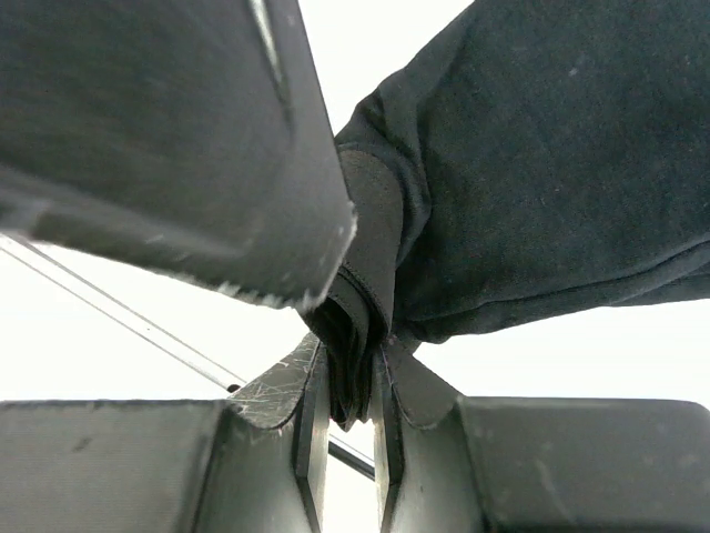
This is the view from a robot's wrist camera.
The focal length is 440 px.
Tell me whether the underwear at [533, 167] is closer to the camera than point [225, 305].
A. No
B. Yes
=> B. Yes
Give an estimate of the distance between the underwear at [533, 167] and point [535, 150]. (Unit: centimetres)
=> 0.6 centimetres
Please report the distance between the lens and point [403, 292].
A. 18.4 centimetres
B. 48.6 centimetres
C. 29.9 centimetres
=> A. 18.4 centimetres
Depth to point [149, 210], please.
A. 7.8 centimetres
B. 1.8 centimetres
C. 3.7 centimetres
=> C. 3.7 centimetres
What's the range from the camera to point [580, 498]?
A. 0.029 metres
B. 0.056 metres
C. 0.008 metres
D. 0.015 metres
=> A. 0.029 metres
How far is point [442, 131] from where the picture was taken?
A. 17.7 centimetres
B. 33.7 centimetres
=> A. 17.7 centimetres
